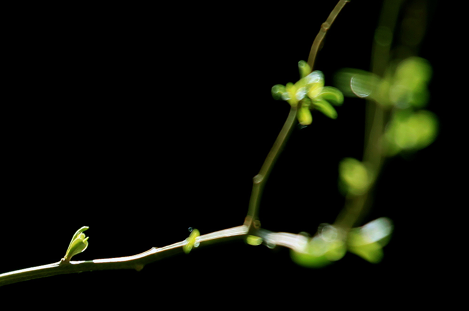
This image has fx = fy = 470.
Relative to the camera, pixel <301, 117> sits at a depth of 5 inches.
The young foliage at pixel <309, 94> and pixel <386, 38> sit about 2 inches from each other.
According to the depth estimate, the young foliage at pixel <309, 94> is 5 inches from the camera.
